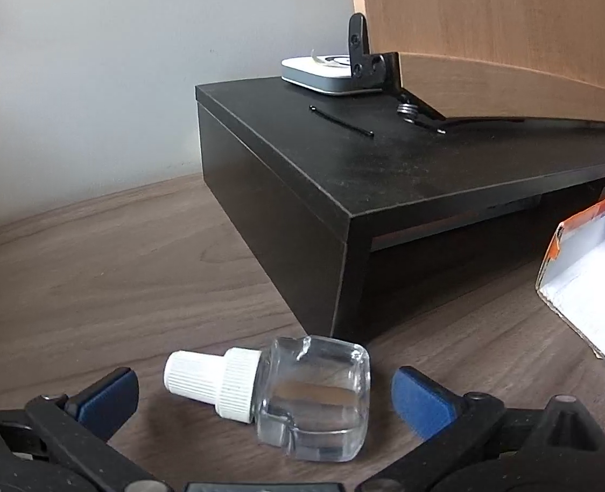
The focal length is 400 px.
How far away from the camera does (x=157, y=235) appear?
9.54 inches

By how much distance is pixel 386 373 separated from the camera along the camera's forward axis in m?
0.166

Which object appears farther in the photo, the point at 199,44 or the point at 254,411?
the point at 199,44

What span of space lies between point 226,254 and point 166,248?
0.125 ft

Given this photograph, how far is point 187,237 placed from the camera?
24.1 centimetres

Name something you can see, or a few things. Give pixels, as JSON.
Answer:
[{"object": "clear bottle", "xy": [311, 398]}]

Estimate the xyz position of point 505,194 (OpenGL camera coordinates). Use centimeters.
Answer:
(9.1, 2.4, -16.3)

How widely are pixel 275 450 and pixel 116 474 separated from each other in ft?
0.282

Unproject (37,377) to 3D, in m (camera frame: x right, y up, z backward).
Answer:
(-0.120, -0.058, -0.146)

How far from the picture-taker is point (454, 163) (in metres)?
0.168

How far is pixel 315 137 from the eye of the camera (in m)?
0.178

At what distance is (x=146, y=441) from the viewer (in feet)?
0.428

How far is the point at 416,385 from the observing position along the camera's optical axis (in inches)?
4.61

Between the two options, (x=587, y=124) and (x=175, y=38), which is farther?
(x=587, y=124)

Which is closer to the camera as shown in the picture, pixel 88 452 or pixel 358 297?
pixel 88 452

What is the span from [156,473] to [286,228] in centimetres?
11.0

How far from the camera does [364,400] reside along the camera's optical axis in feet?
0.414

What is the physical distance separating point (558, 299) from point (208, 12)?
30.7cm
